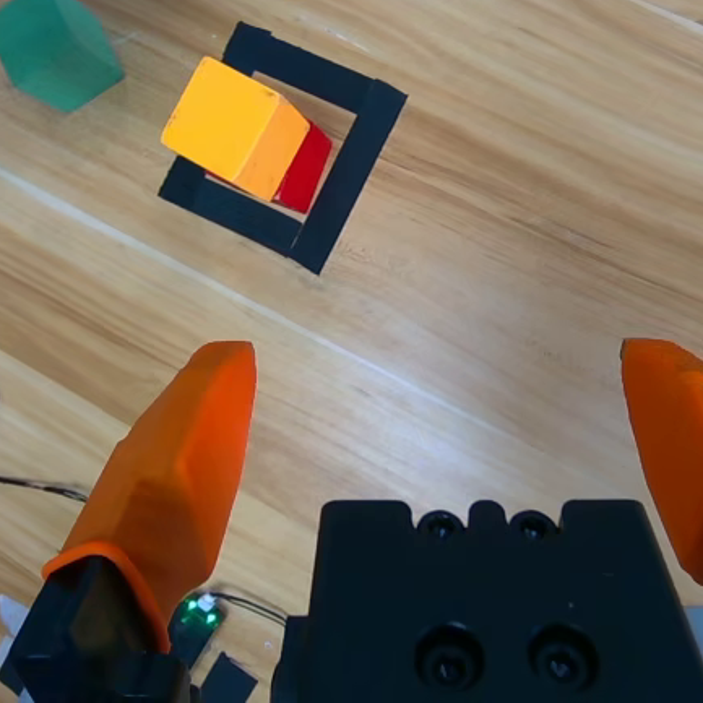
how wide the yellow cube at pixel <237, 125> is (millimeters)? about 51 millimeters
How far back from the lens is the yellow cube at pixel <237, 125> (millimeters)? about 252 millimeters
